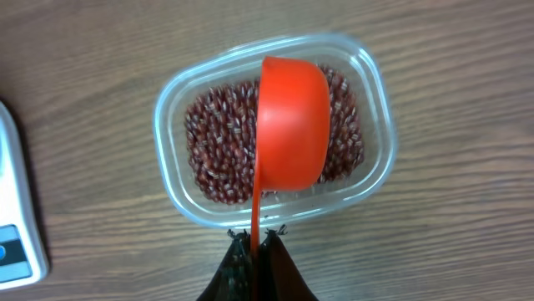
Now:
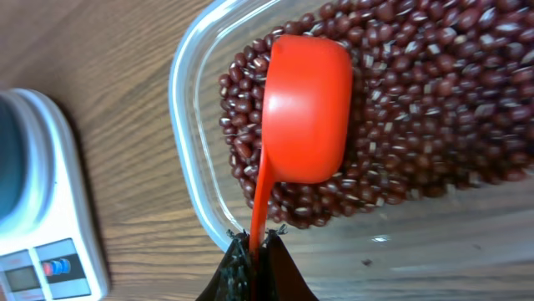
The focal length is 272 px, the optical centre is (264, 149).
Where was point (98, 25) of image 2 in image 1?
[56, 34]
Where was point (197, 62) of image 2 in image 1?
[172, 97]
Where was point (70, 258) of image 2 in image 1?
[7, 245]
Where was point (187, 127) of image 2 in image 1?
[163, 138]
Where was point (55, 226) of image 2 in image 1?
out of view
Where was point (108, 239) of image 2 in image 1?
[51, 226]
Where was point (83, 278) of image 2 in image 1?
[24, 261]
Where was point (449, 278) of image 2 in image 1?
[313, 237]
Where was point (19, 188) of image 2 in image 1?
out of view
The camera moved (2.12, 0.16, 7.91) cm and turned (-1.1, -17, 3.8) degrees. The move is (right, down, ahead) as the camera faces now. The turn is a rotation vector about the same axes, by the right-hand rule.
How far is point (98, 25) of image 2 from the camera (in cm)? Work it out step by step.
Match in image 1: (56, 34)
Lens distortion: small
With the camera's turn undone = (56, 34) rotated by (1.1, 17, -3.8) degrees = (156, 56)
Shift in x = 156 - 98 = 58 px
Pixels from centre = 156 - 264 = -108 px
Depth = (focal length × move right - pixels from centre × move ahead) / shift = (272 × 2.12 - (-108) × 7.91) / 58 = (576.64 - (-854.28)) / 58 = 1430.92 / 58 = 24.7 cm
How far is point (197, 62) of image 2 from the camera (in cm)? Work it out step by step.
Match in image 1: (172, 97)
Lens distortion: small
With the camera's turn undone = (172, 97) rotated by (1.1, 17, -3.8) degrees = (253, 98)
Shift in x = 253 - 197 = 56 px
Pixels from centre = 253 - 264 = -11 px
Depth = (focal length × move right - pixels from centre × move ahead) / shift = (272 × 2.12 - (-11) × 7.91) / 56 = (576.64 - (-87.01)) / 56 = 663.65 / 56 = 11.9 cm
